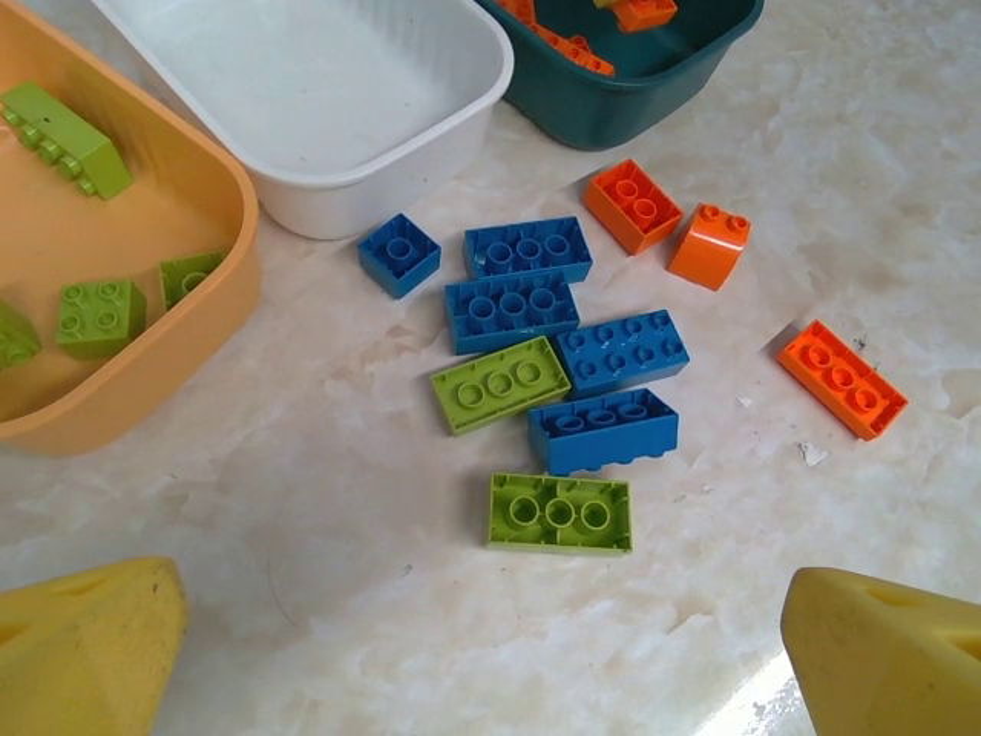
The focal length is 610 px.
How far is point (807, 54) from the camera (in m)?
0.446
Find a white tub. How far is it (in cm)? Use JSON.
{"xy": [353, 103], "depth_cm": 37.7}
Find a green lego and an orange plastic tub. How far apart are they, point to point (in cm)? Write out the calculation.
Green lego: pixel (518, 376), depth ≈ 29.9 cm
Orange plastic tub: pixel (189, 203), depth ≈ 32.4 cm
Offset in the image plane ≈ 20.0 cm
Depth offset = 32.4 − 29.9 = 2.5 cm
Straight-line distance = √(offset in the image plane² + depth offset²) = √(20.0² + 2.5²) = 20.2 cm
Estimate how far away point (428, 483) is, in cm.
28.7
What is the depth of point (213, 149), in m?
0.271
